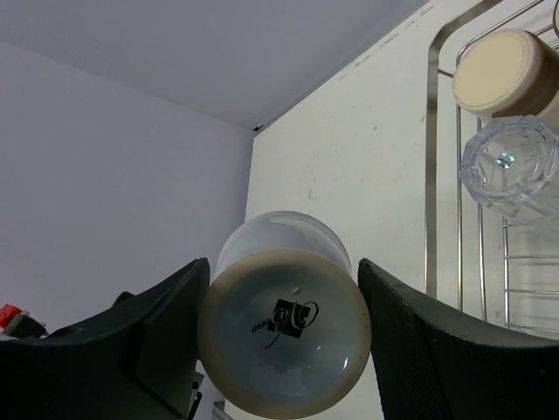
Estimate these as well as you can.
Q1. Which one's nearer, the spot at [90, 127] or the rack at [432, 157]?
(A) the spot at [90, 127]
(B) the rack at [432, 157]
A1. B

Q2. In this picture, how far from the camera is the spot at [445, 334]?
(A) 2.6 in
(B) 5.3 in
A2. A

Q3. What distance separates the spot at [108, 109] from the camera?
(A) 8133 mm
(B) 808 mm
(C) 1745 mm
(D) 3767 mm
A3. B

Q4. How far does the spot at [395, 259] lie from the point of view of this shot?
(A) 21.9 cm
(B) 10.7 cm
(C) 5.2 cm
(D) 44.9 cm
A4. D

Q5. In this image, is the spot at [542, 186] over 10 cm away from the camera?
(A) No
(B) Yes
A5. B

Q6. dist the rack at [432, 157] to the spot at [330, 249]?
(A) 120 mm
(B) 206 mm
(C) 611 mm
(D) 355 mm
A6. B

